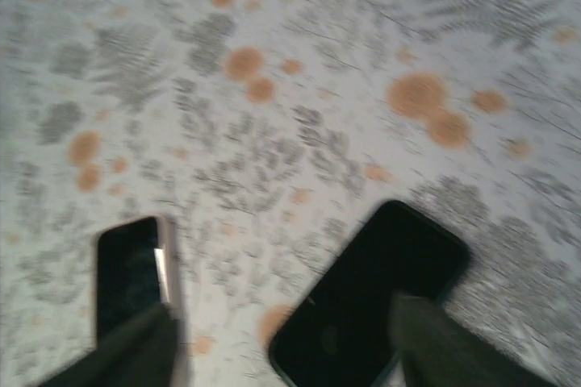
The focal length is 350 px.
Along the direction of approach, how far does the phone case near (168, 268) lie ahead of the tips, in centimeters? About 16.6 cm.
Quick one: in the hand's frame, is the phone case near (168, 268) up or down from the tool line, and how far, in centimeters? Down 11.0 cm.
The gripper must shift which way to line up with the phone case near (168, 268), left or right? Left.
